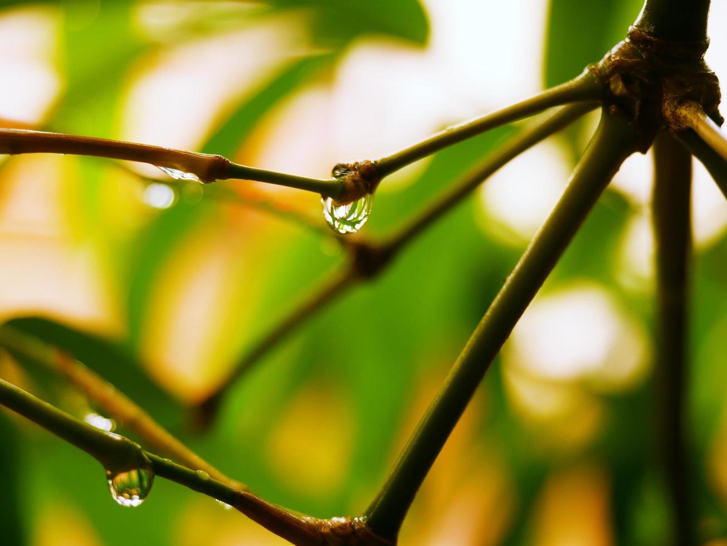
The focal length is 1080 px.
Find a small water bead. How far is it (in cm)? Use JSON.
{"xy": [347, 214], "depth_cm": 8.8}
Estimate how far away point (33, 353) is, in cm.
12.4
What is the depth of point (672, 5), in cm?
8.9
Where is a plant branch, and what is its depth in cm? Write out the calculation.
Pixel: (499, 321)
Edge pixels: (374, 531), (621, 121)
Size in pixels = sqrt((621 - 374)**2 + (531 - 121)**2) = 479 px
Actual size ~ 3.8 cm
Depth = focal length * actual size / size in pixels = 1080 * 3.8 / 479 = 8.6 cm
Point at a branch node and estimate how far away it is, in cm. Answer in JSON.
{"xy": [355, 180], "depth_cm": 8.4}
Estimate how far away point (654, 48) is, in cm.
9.1
